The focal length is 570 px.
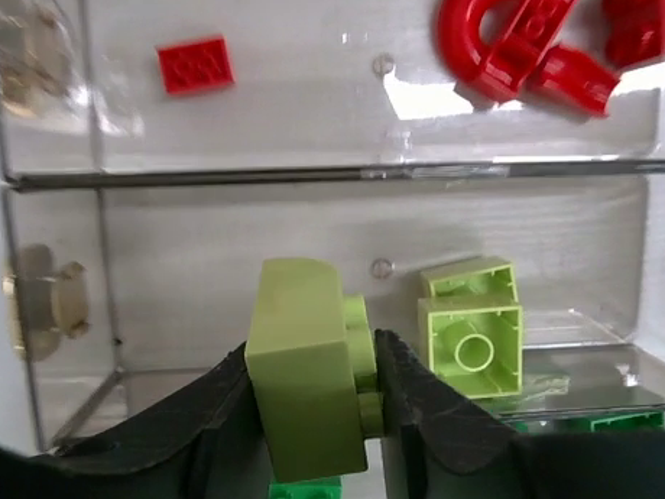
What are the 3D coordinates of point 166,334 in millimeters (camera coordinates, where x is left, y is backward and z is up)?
(67, -229, -35)

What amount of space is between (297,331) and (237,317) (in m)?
0.12

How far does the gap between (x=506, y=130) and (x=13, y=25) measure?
0.17 meters

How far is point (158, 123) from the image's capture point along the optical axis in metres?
0.22

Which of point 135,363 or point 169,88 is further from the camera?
point 135,363

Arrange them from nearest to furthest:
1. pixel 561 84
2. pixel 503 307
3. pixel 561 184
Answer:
pixel 503 307 < pixel 561 84 < pixel 561 184

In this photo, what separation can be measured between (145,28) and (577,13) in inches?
6.36

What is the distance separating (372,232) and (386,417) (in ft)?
0.38

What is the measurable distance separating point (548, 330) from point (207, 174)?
15.5 centimetres

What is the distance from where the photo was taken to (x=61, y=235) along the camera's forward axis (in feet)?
0.60

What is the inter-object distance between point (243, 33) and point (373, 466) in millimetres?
184

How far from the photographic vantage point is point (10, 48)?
163 millimetres

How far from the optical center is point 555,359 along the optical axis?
0.781 ft

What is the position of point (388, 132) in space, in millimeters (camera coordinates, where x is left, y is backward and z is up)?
(-22, -221, 45)

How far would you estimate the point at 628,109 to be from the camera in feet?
0.74

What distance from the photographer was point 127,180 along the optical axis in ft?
0.71

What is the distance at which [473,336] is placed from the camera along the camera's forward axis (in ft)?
0.61

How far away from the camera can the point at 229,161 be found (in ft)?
0.72

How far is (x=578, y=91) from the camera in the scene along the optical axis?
0.21 metres

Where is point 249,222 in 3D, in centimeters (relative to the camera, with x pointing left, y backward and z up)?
(3.3, -22.4, 1.1)

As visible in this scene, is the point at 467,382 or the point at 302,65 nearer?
the point at 467,382

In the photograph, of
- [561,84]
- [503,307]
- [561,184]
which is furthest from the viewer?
[561,184]

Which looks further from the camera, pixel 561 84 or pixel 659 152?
pixel 659 152
